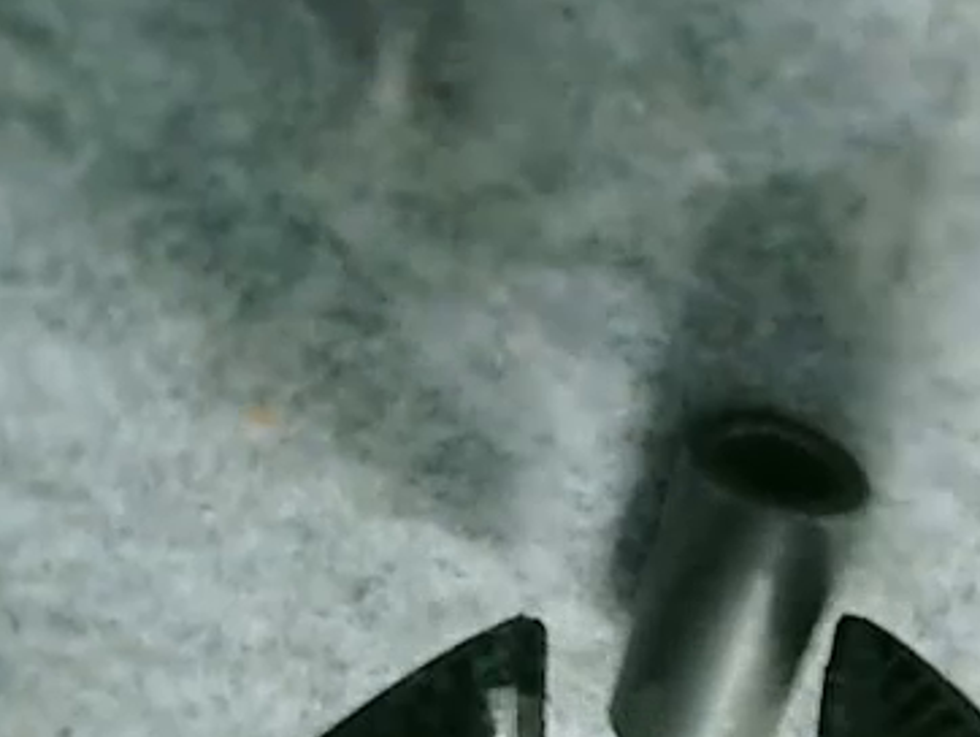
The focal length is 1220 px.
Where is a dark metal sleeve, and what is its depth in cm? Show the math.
Pixel: (729, 594)
Endpoints: (646, 564), (812, 630)
Span in pixels = sqrt((812 - 646)^2 + (630 - 564)^2) = 179 px
Actual span: about 1.6 cm
Distance from the camera = focal length * actual span / span in pixels = 1220 * 1.6 / 179 = 10.9 cm
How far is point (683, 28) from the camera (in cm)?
10.1
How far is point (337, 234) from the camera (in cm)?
11.3
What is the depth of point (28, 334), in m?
0.122
